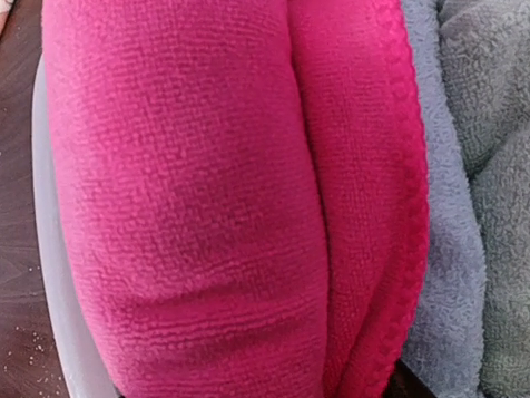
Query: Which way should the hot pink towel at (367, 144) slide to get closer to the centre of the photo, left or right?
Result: Left.
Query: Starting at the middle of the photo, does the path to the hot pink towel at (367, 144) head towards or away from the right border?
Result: Towards.
